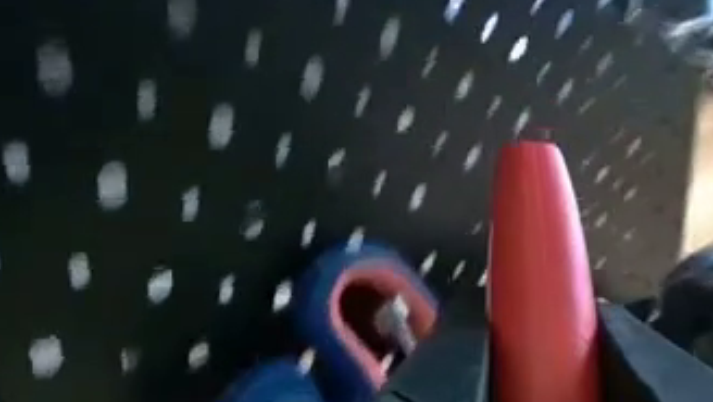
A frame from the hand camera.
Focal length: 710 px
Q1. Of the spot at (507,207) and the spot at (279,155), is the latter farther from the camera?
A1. Yes.

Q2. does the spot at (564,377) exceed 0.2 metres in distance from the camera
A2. No.

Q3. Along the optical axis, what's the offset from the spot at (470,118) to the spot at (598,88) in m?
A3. 0.042 metres more distance.

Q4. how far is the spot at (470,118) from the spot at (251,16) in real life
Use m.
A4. I'd say 0.083 metres.

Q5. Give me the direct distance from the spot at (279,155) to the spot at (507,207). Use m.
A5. Best guess: 0.077 metres.

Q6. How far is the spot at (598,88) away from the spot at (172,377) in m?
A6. It's about 0.178 metres.

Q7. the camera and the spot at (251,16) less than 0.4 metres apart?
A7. Yes.

